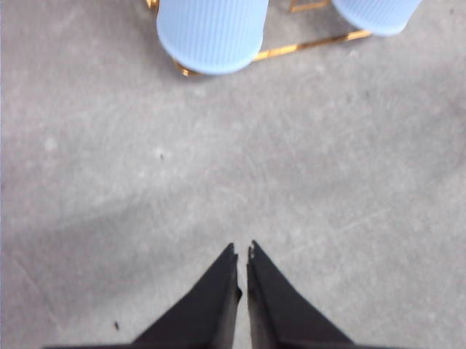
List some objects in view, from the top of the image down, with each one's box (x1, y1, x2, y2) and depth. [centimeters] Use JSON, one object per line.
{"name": "light blue ribbed pot", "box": [157, 0, 269, 74], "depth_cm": 23.2}
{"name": "light blue ribbed pot", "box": [332, 0, 422, 36], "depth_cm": 29.8}

